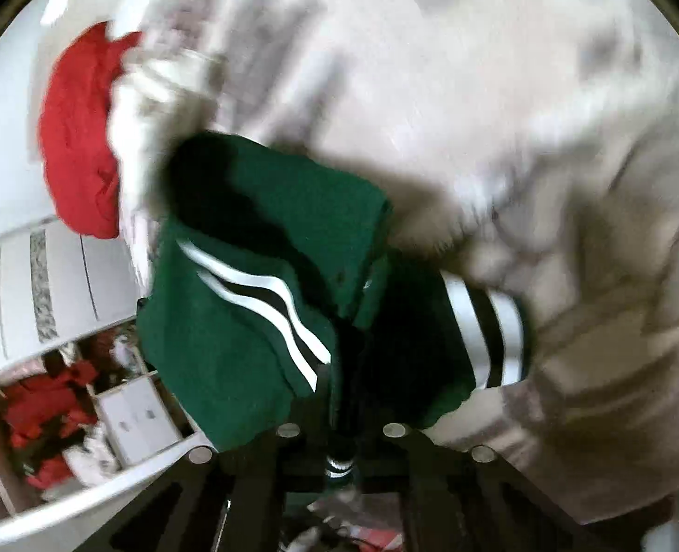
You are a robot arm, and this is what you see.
In this photo, of the surface at (319, 485) and the surface at (249, 134), the one closer to the camera is the surface at (319, 485).
The surface at (423, 127) has a depth from the camera of six inches.
The surface at (423, 127) and the surface at (260, 466) sit about seven inches from each other.
